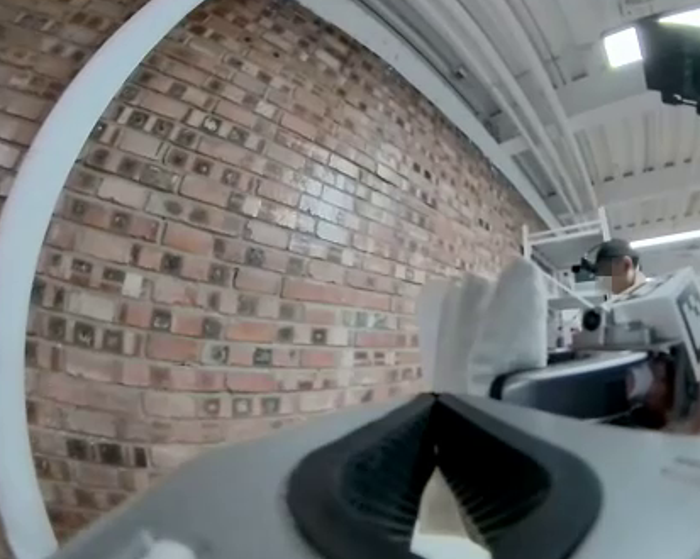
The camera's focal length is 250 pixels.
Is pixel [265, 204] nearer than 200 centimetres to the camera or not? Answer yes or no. Yes
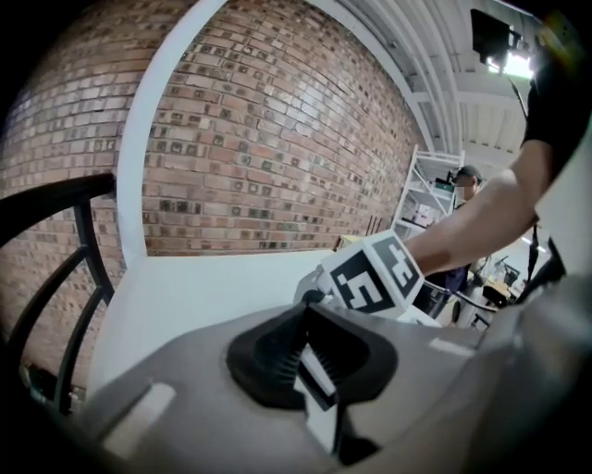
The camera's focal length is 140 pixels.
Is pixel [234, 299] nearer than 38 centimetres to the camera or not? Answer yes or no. Yes
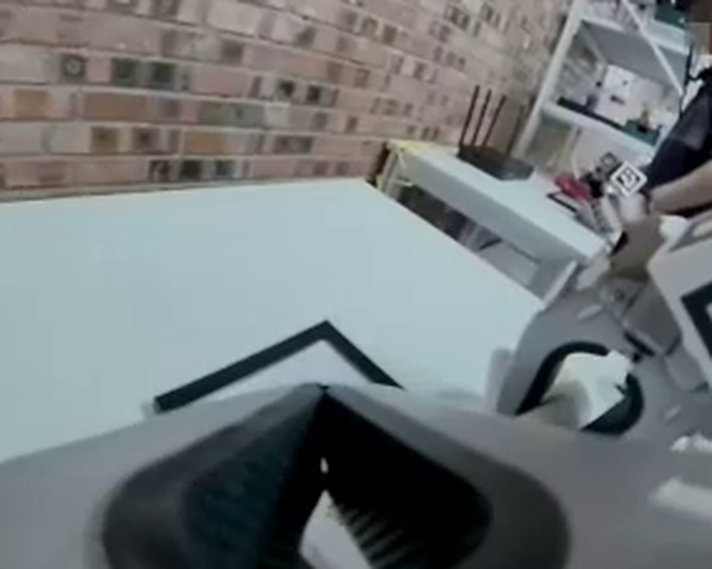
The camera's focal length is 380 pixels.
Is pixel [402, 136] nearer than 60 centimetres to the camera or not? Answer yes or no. No
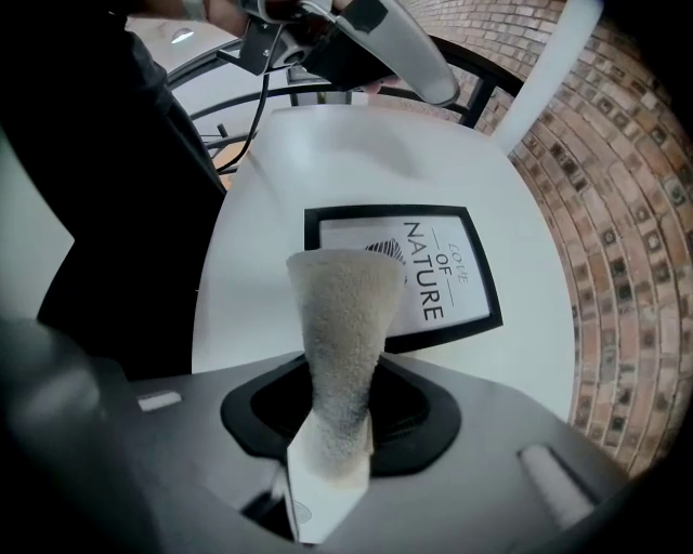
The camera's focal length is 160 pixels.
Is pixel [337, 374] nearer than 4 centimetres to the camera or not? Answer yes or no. No
